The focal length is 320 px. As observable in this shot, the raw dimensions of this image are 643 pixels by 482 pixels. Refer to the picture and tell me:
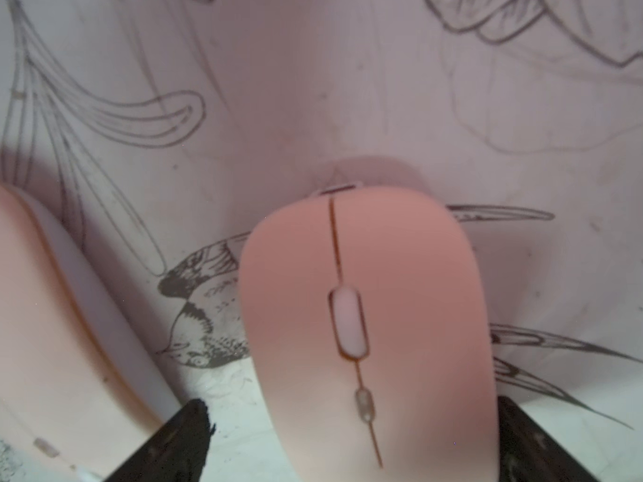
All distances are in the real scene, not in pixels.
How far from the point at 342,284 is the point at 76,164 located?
78 millimetres

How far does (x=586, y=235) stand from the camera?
70 millimetres

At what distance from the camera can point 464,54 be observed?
0.201 feet

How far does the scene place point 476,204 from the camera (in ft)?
0.238

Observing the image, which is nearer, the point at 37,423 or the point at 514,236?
the point at 514,236

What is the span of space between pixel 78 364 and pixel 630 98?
0.143m

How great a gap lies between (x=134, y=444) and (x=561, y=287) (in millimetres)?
129

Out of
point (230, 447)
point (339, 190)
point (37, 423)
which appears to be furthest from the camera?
point (230, 447)

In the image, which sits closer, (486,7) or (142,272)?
(486,7)

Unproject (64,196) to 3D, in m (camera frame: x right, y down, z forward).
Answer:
(-0.072, -0.012, 0.096)

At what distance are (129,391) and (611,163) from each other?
0.442ft

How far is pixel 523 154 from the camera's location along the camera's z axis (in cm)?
6.6

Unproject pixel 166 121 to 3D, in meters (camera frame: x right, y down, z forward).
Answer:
(-0.037, -0.027, 0.080)

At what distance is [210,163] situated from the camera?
0.083 meters

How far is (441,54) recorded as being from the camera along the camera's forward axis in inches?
2.45

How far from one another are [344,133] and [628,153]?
0.061 m

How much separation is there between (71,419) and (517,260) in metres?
0.130

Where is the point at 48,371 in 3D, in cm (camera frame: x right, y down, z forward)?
(-7.4, 3.3, 9.3)

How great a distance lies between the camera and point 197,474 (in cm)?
9.5

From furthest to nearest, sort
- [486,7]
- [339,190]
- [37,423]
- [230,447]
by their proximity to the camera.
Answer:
[230,447], [37,423], [339,190], [486,7]

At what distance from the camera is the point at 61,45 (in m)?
0.078

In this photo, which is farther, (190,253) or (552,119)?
(190,253)

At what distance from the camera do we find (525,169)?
0.221 feet
